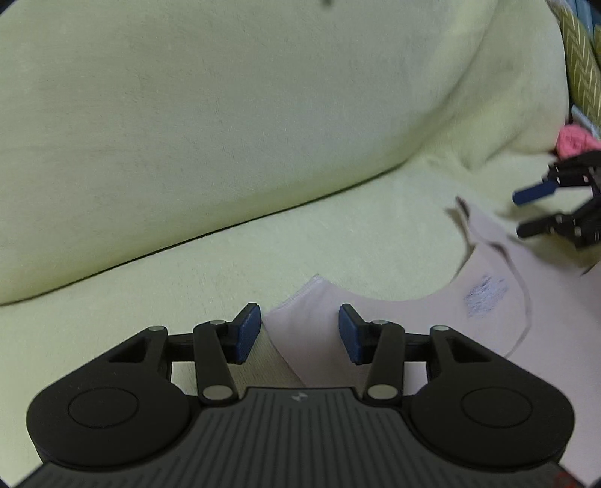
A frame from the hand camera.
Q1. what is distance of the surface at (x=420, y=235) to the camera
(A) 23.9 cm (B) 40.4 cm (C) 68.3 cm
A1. A

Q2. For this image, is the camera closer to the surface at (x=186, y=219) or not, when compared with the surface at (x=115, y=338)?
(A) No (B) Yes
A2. A

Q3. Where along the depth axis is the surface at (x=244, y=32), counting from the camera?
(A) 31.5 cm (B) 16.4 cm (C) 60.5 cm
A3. B

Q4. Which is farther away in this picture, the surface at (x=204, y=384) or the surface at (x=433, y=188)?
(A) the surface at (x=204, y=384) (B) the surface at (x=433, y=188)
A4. B

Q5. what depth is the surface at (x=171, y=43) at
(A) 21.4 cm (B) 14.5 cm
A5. B

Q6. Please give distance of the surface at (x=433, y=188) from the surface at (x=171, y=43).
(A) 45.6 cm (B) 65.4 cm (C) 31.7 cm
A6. C

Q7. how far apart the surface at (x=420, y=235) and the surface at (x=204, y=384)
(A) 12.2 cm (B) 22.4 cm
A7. B

